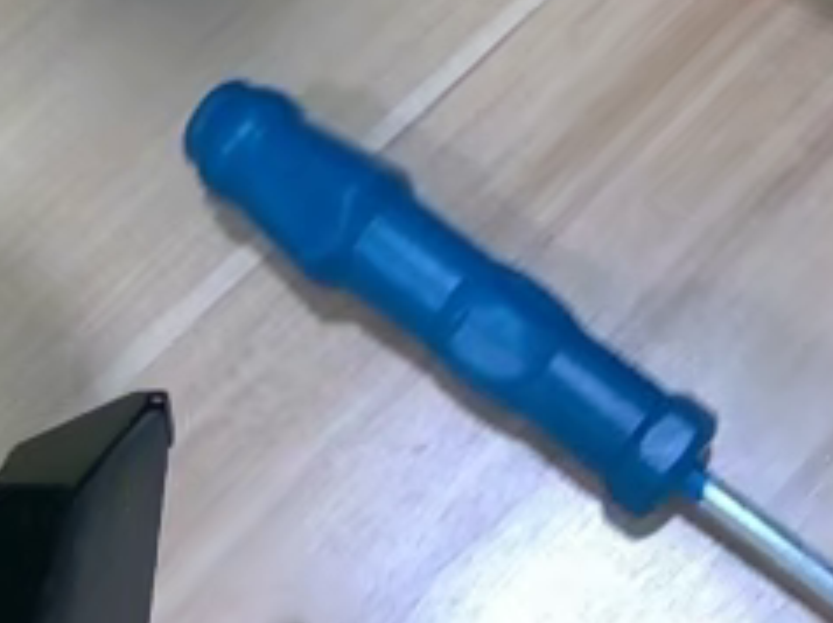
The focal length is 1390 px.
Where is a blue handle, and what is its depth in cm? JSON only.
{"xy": [348, 222], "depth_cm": 20.5}
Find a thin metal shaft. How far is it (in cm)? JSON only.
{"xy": [743, 523], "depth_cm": 20.4}
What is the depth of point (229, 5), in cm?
23.4
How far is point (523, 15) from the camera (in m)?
0.234
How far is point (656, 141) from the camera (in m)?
0.225
